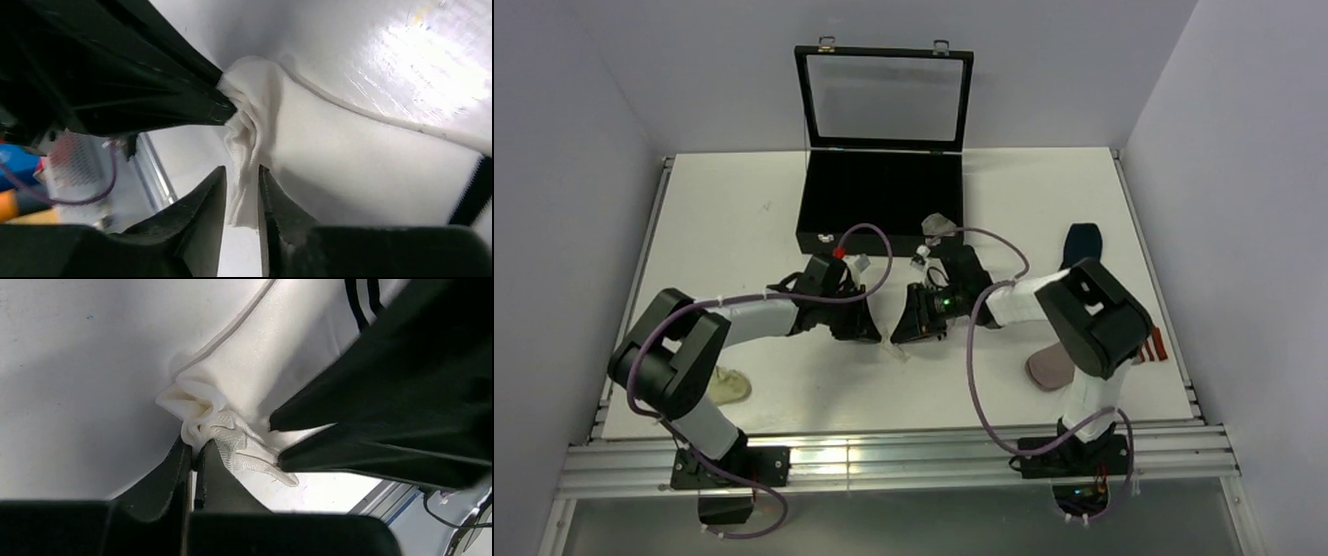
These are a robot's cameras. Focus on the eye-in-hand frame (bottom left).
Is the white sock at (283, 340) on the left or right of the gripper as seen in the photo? right
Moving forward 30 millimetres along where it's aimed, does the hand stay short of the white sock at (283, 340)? yes
